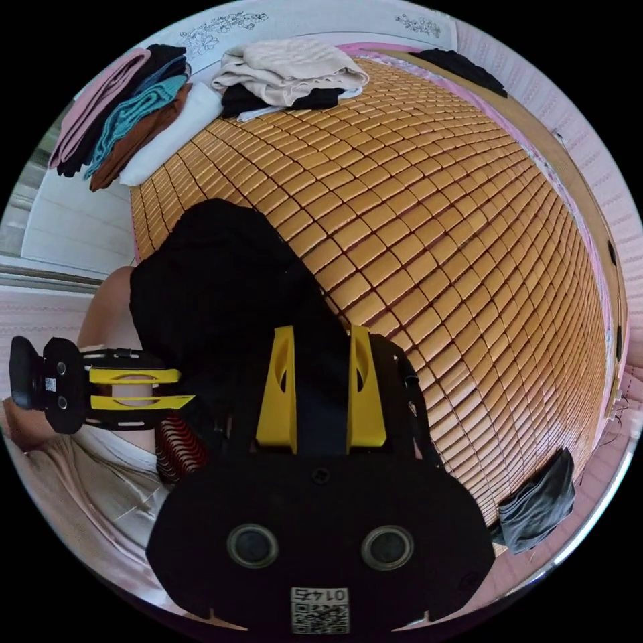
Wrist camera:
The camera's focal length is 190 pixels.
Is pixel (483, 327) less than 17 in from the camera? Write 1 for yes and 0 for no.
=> 1
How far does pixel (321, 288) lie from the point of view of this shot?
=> 194 mm
